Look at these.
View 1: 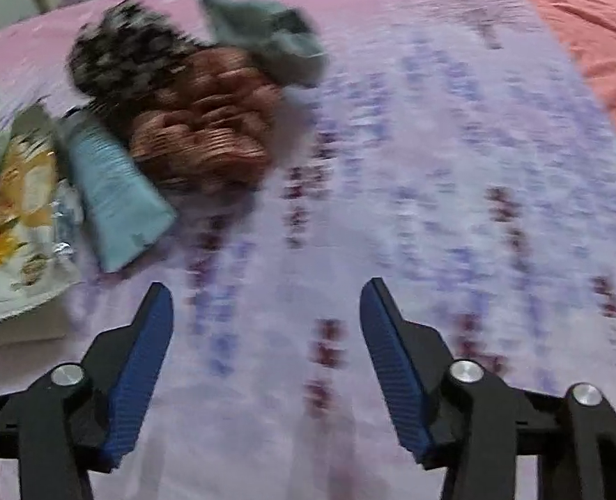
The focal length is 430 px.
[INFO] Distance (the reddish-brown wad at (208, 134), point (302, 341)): 99 mm.
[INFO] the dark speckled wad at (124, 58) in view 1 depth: 186 mm.
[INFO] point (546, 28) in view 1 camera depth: 254 mm.
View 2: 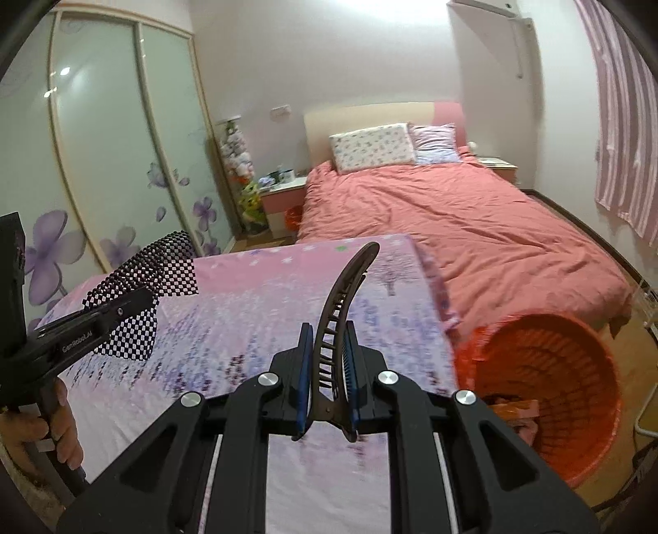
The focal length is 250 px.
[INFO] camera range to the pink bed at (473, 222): 1044 mm.
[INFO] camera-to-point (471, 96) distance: 1766 mm.
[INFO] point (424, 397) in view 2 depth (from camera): 66 mm.
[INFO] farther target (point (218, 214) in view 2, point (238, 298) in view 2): Point (218, 214) in view 2.
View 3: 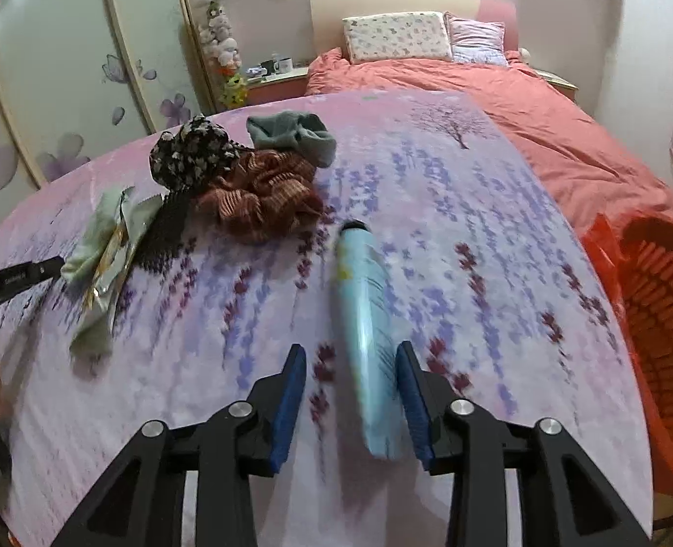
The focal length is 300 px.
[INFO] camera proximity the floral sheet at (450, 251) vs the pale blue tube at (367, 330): The pale blue tube.
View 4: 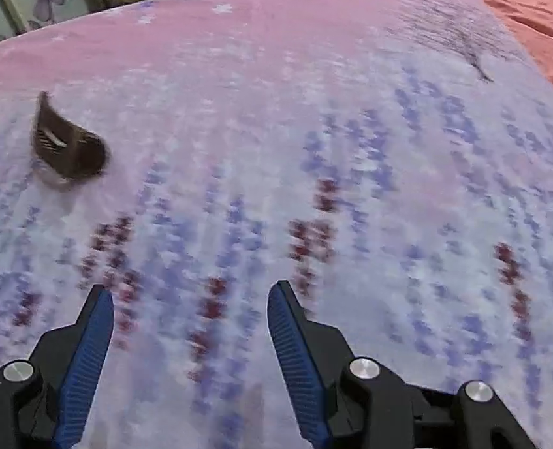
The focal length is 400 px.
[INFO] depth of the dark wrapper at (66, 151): 201 mm.
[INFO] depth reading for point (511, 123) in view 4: 203 mm.
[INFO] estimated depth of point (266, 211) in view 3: 172 mm.
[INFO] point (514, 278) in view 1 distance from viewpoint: 154 mm.
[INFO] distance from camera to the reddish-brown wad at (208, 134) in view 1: 182 mm.
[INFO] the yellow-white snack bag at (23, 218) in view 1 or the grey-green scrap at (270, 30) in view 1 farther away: The grey-green scrap.
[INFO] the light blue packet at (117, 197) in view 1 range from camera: 178 mm.
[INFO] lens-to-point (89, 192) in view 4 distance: 203 mm.
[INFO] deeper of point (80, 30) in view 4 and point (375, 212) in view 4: Point (80, 30) in view 4.
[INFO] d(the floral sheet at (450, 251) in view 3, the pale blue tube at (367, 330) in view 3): 81 mm.
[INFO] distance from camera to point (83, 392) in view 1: 71 mm.
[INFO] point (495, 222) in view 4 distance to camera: 167 mm.
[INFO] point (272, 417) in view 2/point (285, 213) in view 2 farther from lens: Point (285, 213) in view 2.
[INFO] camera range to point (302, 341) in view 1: 151 mm.
